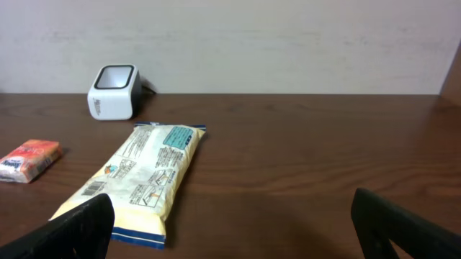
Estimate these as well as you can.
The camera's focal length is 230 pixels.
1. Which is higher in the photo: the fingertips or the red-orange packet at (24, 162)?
The red-orange packet at (24, 162)
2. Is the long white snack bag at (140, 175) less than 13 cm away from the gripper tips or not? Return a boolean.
False
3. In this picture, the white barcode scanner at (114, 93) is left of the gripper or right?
left
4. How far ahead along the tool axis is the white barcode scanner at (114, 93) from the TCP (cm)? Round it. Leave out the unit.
38
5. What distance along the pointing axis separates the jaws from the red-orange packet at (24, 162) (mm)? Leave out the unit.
204
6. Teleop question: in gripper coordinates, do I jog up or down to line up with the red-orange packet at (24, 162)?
down
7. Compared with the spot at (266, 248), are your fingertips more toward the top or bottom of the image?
Top
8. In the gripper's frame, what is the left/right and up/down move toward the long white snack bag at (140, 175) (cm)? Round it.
11 to the left, then 11 down
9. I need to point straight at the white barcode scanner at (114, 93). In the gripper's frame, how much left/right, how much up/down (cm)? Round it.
23 to the left, then 6 down
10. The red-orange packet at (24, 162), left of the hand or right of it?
left
